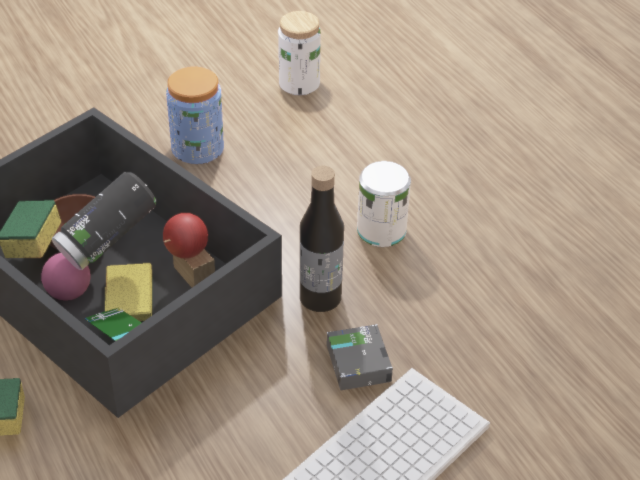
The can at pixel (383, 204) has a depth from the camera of 1.7 m.
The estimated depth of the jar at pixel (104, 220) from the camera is 1.6 m.
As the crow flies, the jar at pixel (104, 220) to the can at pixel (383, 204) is 0.4 m.
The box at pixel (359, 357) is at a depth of 1.6 m.
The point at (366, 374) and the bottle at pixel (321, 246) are 0.2 m apart.
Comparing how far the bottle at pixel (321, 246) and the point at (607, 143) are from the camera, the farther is the point at (607, 143).
